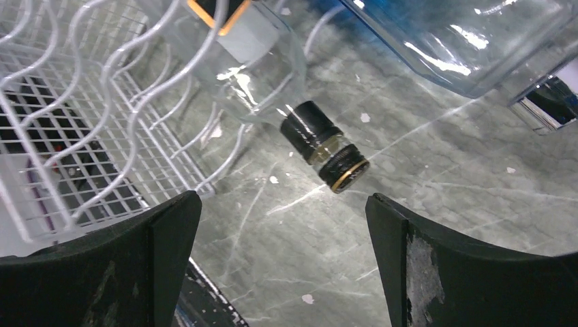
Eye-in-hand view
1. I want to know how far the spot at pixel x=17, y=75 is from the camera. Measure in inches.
8.6
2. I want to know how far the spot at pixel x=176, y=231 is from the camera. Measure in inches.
4.7
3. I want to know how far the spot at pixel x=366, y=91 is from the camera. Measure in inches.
8.6
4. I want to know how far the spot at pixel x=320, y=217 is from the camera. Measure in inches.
9.6
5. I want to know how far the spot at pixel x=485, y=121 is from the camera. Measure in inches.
7.3
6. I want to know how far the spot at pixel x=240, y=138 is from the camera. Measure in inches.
10.7
